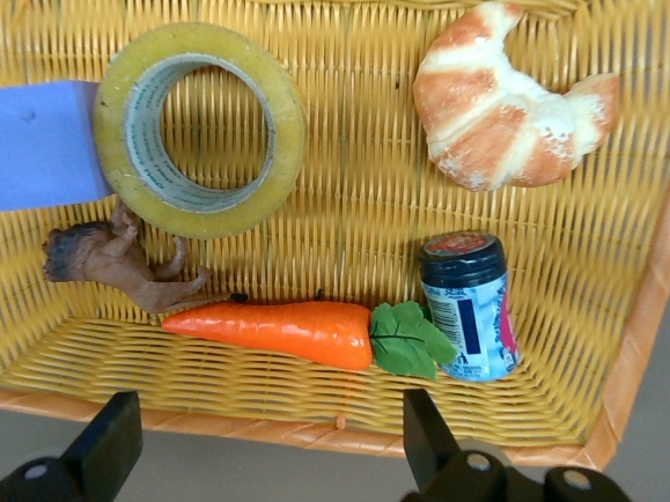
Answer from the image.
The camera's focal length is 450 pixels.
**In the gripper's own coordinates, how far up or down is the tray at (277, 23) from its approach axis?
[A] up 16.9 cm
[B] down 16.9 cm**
A

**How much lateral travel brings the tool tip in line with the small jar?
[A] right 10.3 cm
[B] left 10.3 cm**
A

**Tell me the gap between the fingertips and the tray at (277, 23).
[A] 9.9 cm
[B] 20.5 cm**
B

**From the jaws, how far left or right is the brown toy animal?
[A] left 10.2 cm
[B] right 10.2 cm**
A

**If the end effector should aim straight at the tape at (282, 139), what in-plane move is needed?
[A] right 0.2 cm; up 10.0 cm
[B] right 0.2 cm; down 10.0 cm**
A

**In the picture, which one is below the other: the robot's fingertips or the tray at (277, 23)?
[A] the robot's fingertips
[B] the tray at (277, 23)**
A

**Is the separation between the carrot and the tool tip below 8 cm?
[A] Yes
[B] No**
B

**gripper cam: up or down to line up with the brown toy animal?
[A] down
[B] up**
B

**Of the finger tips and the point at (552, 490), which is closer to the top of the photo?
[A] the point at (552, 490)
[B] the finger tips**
B

